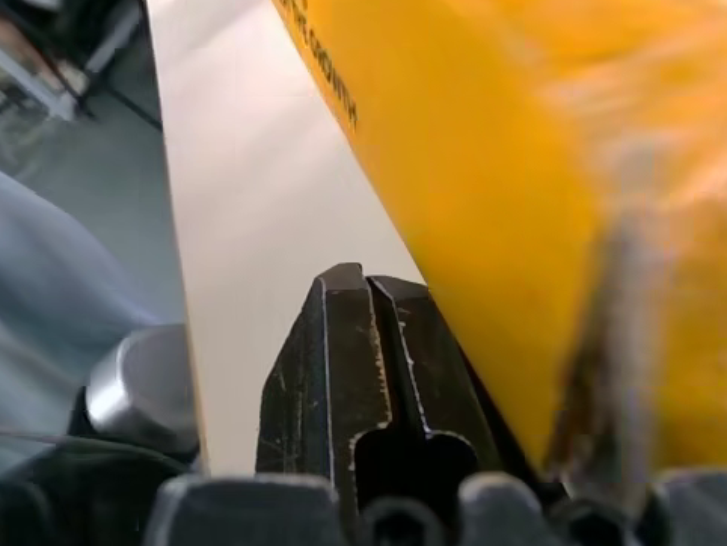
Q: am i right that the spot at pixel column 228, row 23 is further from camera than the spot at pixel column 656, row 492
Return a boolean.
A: true
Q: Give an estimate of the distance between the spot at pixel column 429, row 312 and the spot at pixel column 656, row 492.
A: about 3.0 cm
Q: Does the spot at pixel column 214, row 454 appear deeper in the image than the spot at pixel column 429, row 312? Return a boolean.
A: true
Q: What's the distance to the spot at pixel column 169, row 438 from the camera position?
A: about 36.8 cm
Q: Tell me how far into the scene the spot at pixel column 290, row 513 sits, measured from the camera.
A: about 5.0 cm
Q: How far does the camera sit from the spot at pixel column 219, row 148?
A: about 26.9 cm
